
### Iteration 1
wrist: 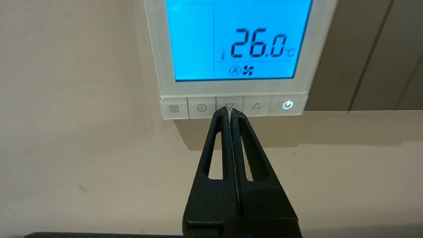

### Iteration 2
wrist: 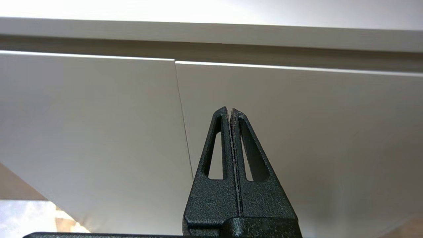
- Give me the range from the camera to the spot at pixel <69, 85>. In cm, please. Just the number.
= 32.6
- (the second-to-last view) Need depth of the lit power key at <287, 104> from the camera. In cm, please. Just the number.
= 12.7
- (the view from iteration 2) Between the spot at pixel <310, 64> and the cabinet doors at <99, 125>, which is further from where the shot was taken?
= cabinet doors at <99, 125>
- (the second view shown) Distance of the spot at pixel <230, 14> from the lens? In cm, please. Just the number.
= 25.4
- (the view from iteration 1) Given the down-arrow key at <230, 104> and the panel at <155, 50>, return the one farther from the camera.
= down-arrow key
